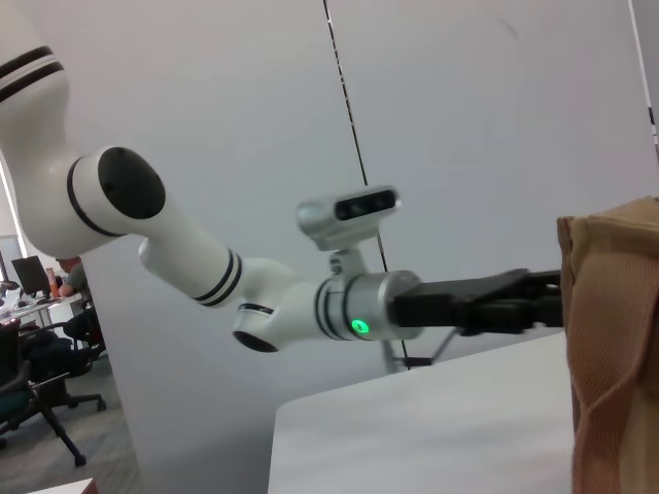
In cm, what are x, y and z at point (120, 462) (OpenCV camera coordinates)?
(-108.1, 107.6, 315.8)

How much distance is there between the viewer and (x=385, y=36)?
34.62 inches

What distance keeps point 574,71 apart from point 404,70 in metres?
0.248

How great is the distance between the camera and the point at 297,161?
2.896 ft

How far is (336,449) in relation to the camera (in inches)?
27.05

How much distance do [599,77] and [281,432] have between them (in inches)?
26.34

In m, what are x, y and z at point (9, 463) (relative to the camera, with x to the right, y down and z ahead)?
(-1.814, 1.197, 3.490)

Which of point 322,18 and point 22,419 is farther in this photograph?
point 22,419

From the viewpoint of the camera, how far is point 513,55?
2.947 ft

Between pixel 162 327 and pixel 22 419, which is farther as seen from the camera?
pixel 22 419

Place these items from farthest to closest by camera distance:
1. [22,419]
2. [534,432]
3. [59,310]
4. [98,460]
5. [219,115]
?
[59,310]
[22,419]
[98,460]
[219,115]
[534,432]

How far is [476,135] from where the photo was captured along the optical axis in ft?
2.968

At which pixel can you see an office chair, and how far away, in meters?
(30, 402), 3.797 meters

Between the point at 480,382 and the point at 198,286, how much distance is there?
15.38 inches

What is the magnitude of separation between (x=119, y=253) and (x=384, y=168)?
388 millimetres

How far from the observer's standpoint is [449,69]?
892mm

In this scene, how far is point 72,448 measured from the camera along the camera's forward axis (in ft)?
11.070

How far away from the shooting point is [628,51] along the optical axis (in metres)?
0.912
